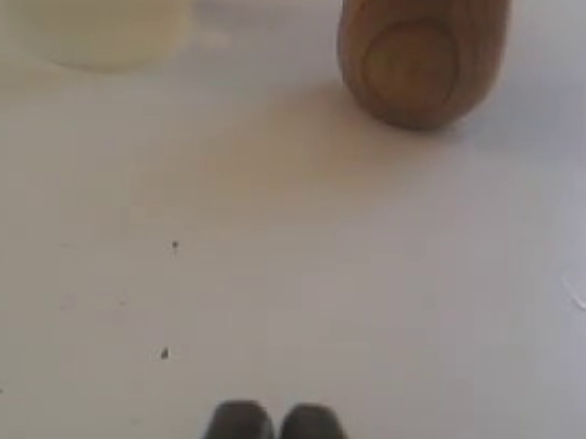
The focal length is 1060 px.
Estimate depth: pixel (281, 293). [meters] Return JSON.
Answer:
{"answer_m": 0.380}
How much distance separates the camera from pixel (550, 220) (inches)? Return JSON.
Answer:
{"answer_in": 17.3}
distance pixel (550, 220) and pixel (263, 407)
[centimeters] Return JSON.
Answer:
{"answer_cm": 16.7}
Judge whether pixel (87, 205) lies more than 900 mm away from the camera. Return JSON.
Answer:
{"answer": false}
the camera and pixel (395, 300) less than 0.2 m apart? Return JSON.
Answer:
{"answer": false}
